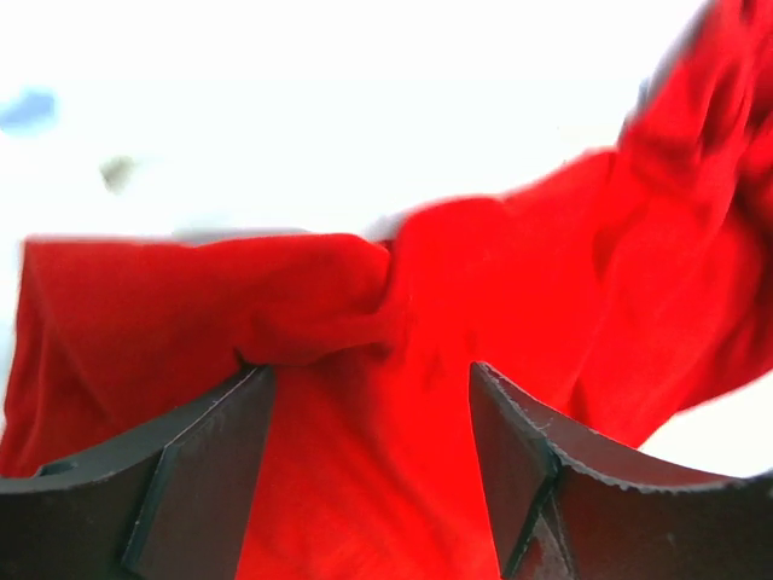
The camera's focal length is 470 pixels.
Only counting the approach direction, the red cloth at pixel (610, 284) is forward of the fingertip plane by 7 cm.
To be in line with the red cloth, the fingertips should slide 11 cm to the right.
